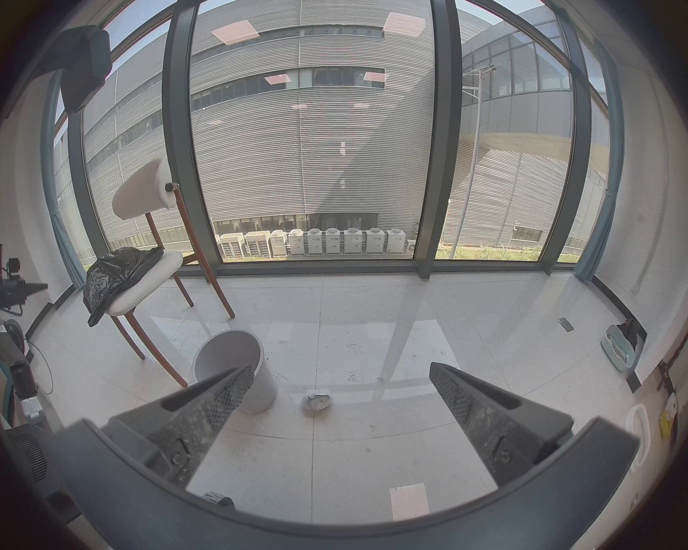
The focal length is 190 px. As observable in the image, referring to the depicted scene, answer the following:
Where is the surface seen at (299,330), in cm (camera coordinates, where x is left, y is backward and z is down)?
(19.5, -82.4, 24.4)

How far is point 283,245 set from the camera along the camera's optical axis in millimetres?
1158

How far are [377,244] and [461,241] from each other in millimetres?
656

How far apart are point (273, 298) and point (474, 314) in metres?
1.124

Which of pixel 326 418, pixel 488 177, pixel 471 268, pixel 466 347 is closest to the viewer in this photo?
pixel 326 418

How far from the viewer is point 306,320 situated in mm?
872

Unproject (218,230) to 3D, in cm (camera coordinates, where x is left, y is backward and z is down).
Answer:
(82.1, -107.4, -31.4)

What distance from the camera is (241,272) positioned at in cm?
115.2

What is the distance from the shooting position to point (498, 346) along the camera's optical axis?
2.311 ft

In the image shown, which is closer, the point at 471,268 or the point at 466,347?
the point at 466,347

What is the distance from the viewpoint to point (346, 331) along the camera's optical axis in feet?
2.704

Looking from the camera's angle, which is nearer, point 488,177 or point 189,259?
point 189,259

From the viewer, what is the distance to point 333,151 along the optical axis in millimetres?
882

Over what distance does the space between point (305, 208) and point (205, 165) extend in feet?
2.245

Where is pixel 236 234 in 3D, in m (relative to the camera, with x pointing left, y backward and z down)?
(0.695, -1.099, -0.283)

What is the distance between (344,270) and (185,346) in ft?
3.225

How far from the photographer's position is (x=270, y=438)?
1.509 feet

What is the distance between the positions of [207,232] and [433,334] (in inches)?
56.55

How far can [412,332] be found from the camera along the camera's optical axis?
814 millimetres

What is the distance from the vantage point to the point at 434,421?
0.495 metres

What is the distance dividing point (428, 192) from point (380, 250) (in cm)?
47.4

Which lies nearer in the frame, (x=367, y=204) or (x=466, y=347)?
(x=466, y=347)

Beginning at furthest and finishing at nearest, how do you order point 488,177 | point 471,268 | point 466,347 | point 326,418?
point 471,268 > point 488,177 > point 466,347 > point 326,418
